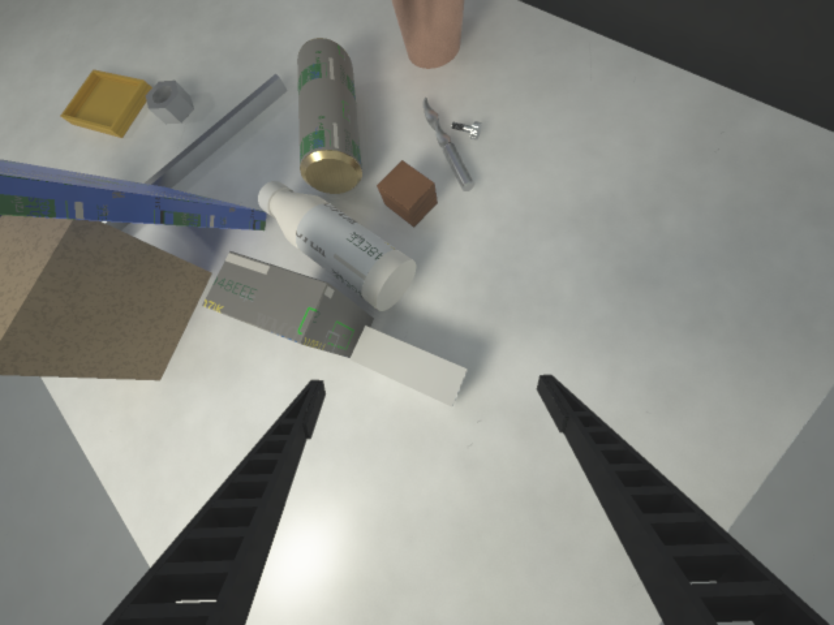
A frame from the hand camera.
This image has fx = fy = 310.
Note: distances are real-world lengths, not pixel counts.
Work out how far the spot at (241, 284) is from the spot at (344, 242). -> 7.7 centimeters
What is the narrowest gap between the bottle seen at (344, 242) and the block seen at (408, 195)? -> 3.2 centimeters
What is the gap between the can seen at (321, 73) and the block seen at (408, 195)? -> 2.6 centimeters
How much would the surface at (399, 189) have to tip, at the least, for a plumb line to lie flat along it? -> 90°
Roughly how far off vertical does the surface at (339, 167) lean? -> 0°
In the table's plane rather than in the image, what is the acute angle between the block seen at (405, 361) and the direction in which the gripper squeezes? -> 25°
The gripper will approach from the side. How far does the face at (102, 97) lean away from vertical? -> 90°
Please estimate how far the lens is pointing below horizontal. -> 73°
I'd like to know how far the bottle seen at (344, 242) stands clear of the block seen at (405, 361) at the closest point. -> 1.5 centimeters
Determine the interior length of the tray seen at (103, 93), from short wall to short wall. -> 8.4 centimeters
